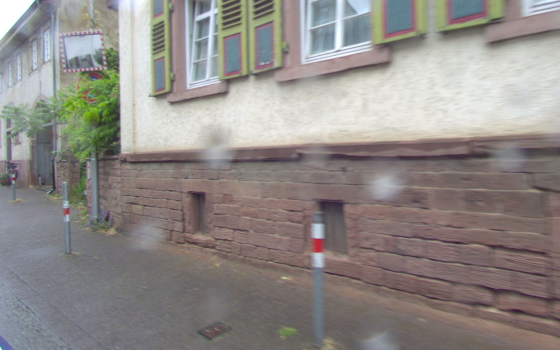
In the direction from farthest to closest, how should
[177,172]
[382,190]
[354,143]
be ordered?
1. [177,172]
2. [354,143]
3. [382,190]

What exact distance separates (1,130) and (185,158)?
23.4 m

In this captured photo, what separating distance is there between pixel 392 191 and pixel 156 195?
399 cm

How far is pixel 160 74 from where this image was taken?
239 inches

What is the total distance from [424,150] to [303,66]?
160 centimetres

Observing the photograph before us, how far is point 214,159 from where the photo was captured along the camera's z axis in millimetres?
5116

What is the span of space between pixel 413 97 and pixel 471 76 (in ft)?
1.65

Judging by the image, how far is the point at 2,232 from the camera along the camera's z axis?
325 inches

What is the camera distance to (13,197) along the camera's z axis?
15.8 m

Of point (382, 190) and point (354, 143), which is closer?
point (382, 190)

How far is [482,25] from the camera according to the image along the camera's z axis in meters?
2.87

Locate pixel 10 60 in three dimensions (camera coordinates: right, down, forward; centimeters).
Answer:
(-1415, -590, 2209)

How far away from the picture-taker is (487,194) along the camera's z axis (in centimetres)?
289

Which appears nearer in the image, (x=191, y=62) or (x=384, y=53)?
(x=384, y=53)

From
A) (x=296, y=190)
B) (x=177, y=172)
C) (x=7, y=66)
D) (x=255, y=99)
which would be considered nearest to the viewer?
(x=296, y=190)

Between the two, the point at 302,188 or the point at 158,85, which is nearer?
the point at 302,188

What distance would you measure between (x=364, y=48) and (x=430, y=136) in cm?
118

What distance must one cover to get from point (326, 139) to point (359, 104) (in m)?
0.51

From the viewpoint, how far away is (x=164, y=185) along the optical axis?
6.07 m

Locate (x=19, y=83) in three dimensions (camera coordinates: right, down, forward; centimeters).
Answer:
(-1280, -442, 2067)

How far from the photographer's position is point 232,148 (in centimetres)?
501

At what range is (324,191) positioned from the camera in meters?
3.98

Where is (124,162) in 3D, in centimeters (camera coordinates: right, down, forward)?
(-258, -22, 696)
